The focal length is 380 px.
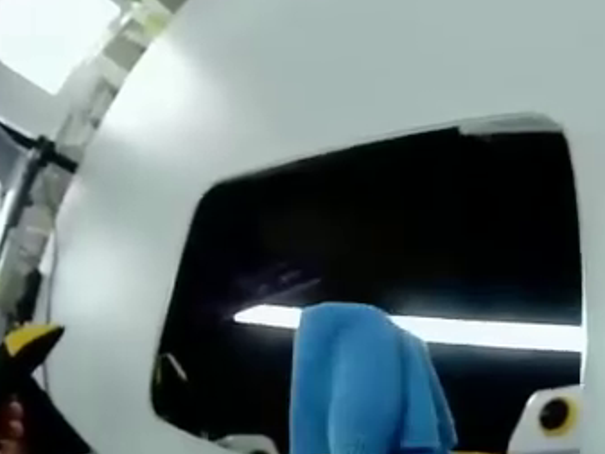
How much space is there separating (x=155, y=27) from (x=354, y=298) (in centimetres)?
456.5

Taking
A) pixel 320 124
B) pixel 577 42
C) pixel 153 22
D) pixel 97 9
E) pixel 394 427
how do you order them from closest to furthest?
pixel 394 427
pixel 577 42
pixel 320 124
pixel 153 22
pixel 97 9

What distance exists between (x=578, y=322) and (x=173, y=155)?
0.35 meters

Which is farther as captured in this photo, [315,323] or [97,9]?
[97,9]

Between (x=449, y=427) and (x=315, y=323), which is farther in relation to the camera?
(x=315, y=323)

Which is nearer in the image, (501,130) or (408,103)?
(501,130)

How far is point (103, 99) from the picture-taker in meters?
4.21

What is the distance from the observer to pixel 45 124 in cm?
376.4

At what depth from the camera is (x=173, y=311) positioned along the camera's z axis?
9.35 inches

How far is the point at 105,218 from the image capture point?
0.42 metres

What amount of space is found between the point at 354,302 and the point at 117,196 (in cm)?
36.5

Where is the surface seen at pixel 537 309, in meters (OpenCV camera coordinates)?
(0.080, 0.026, 0.109)

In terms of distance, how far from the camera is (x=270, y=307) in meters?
0.18

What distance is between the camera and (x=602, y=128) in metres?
0.12

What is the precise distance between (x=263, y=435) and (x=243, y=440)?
0.01m

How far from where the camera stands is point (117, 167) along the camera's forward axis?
472 millimetres

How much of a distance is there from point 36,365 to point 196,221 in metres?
0.16

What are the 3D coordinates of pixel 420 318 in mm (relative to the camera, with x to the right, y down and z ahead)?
(45, 34, 135)

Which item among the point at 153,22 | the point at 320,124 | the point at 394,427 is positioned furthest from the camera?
the point at 153,22

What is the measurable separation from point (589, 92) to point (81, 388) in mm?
445

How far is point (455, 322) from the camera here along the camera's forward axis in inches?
4.96

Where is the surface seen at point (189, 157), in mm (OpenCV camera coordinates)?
(-102, -65, 328)

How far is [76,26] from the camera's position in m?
3.80
